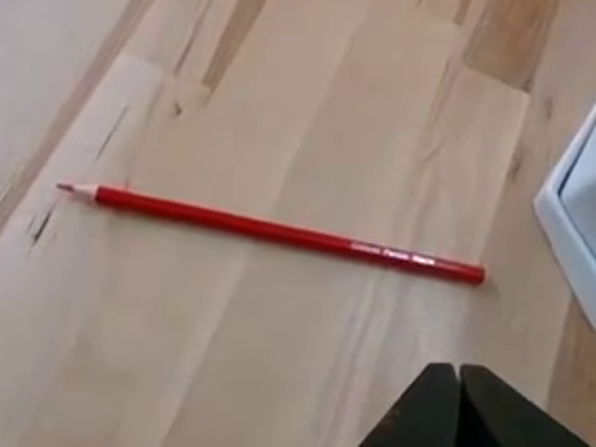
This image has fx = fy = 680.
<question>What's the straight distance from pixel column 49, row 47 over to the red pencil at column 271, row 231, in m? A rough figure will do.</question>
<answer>0.12m</answer>
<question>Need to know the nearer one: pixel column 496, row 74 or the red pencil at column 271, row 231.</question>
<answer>the red pencil at column 271, row 231</answer>
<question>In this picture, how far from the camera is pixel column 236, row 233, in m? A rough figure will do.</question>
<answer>0.28m</answer>
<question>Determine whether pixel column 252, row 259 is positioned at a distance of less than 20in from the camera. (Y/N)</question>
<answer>Y</answer>
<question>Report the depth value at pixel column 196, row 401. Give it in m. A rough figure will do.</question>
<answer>0.25m</answer>
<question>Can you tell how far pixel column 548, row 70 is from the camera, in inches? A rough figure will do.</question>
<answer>13in</answer>
